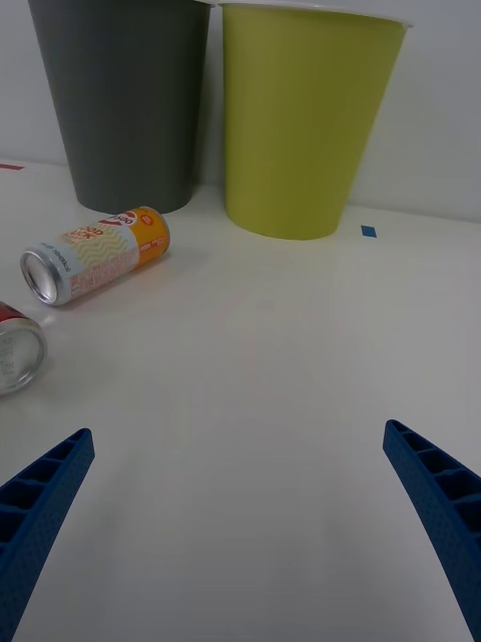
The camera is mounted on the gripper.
how wide would u say the orange-and-white can seen at <74, 264> is
Say it as you would aloud.
five centimetres
Whats the length of the orange-and-white can seen at <74, 264>
Say it as you would aloud.
fourteen centimetres
Camera-to-gray bin seen at <125, 96> range? Say it as you would aloud.
forty-two centimetres
